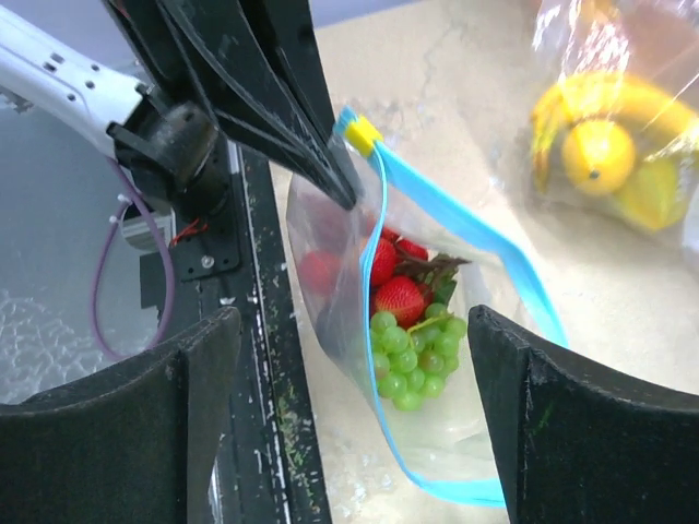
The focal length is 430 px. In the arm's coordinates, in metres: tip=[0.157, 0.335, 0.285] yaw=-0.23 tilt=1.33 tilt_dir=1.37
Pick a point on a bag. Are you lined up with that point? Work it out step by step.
Bag: at (394, 270)
Going straight down, the gripper lands at: (389, 398)
Gap right in the picture ≈ 0.009 m
Gap up in the picture ≈ 0.092 m
Picture right, in the arm's axes = (cos(yaw), sin(yaw)) = (cos(-0.23), sin(-0.23)) = (0.974, -0.228)
Picture up, in the arm's axes = (-sin(yaw), cos(yaw)) = (0.228, 0.974)
Move = gap right × picture right + gap up × picture up = 0.009 × (0.974, -0.228) + 0.092 × (0.228, 0.974) = (0.030, 0.088) m
New position = tip + move = (0.157, 0.335) + (0.030, 0.088) = (0.187, 0.423) m
Length of the move = √(0.030² + 0.088²) = 0.093 m
Lined up (within 0.02 m)? 0.093 ≥ 0.02, so no
